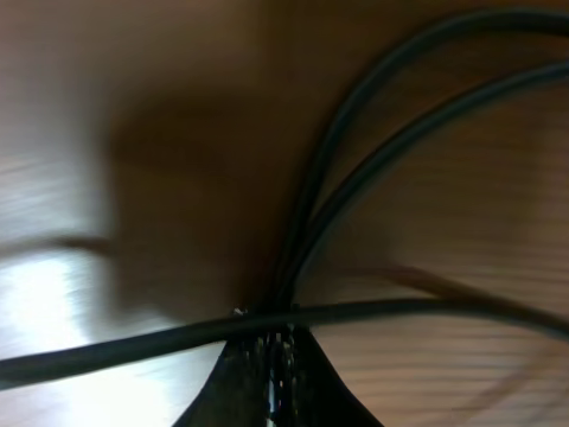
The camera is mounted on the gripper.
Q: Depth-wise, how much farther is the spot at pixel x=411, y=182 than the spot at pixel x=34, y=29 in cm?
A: 3.0 cm
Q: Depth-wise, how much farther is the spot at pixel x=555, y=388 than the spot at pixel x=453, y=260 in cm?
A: 2.9 cm
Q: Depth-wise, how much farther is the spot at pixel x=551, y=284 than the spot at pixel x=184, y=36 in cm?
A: 4.6 cm
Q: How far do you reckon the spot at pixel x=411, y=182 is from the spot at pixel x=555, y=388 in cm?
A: 9.9 cm
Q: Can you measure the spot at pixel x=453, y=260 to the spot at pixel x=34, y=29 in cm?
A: 11.2 cm
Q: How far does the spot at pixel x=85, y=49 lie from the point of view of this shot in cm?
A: 7.1 cm
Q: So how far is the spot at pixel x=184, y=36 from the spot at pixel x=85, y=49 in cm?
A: 1.9 cm
